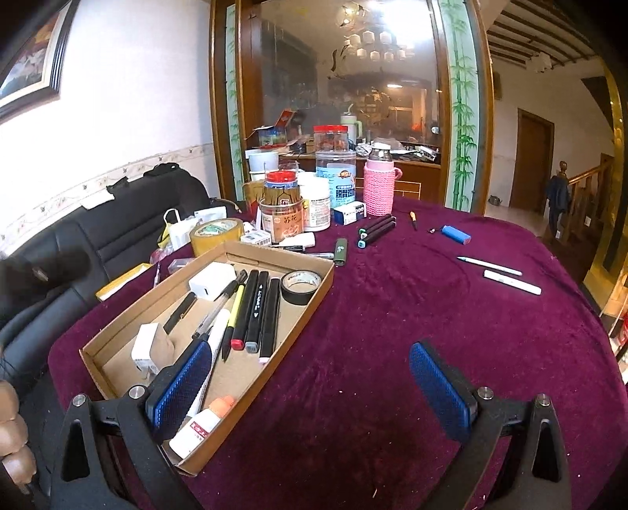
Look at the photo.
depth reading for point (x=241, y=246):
390 millimetres.
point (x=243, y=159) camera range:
1465 millimetres.
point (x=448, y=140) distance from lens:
967 millimetres.
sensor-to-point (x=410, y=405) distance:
181 millimetres.
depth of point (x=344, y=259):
396 millimetres.
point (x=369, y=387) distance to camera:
203 millimetres.
